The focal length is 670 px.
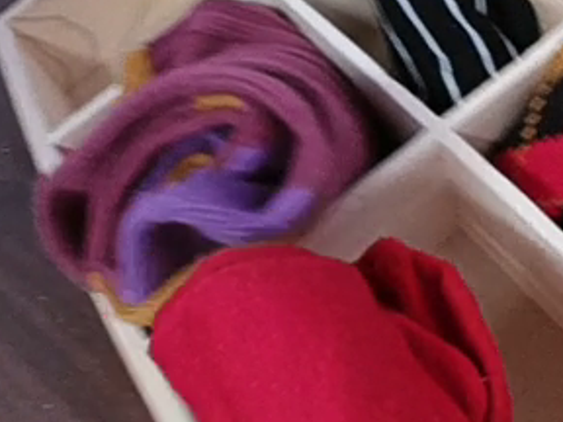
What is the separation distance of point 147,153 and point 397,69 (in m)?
0.092

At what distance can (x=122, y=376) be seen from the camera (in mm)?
209

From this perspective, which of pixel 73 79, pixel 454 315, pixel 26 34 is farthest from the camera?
pixel 73 79

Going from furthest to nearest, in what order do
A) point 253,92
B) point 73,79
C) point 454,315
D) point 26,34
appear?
point 73,79, point 26,34, point 253,92, point 454,315

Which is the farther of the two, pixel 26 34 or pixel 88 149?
pixel 26 34

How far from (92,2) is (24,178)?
0.079 metres

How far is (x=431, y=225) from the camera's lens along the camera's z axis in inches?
6.88

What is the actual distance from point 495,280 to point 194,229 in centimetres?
9.3

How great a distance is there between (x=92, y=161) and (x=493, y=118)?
94 millimetres

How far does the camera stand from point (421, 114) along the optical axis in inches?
6.14

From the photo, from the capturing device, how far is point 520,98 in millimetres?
154

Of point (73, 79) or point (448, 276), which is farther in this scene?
point (73, 79)

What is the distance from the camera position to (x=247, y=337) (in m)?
0.084

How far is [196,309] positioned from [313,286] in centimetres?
1.7

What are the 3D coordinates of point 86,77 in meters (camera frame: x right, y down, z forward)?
(-0.084, -0.056, 0.274)

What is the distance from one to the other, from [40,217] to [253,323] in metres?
0.083

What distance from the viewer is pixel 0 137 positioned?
0.290 meters

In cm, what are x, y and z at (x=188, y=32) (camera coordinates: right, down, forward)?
(-2.8, -5.2, 18.9)

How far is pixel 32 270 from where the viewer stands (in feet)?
0.801

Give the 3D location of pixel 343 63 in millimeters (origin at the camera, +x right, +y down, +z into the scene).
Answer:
(16, -40, 175)

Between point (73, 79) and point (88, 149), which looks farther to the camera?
point (73, 79)

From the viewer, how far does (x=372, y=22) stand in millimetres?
220

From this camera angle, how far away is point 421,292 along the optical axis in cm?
10.7
